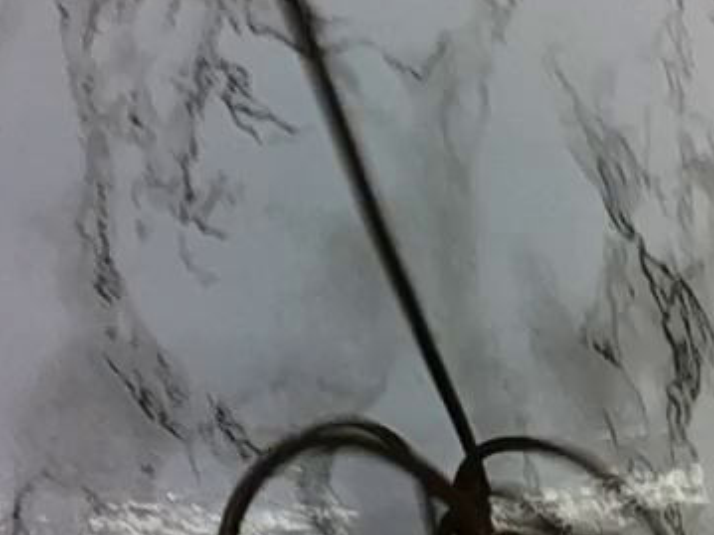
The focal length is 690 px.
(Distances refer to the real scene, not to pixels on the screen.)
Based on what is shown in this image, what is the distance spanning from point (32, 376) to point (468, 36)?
0.139 meters

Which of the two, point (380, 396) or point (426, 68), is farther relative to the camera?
point (426, 68)

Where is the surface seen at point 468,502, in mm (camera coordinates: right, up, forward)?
(23, -50, 139)

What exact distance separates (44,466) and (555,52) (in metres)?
0.164

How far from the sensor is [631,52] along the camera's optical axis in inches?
6.61

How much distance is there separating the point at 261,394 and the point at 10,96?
11.1 cm

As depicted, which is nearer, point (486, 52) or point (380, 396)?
point (380, 396)

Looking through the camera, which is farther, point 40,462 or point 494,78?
point 494,78

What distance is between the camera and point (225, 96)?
170 millimetres

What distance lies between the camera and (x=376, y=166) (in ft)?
0.533

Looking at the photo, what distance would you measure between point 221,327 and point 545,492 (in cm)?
8.0

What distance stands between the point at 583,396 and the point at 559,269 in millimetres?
30

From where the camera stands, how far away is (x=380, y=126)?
16.5 cm

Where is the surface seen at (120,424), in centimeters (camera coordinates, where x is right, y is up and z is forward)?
(-5.4, -3.6, 14.8)

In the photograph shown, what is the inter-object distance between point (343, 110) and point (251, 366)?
2.59 inches

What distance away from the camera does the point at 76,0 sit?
184 mm

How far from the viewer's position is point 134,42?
17.7 cm

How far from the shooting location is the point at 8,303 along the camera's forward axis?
0.158 metres

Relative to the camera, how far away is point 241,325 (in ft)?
0.503

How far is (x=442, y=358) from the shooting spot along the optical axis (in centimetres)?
14.8

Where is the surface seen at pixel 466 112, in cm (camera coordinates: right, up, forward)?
(2.7, 3.8, 16.5)
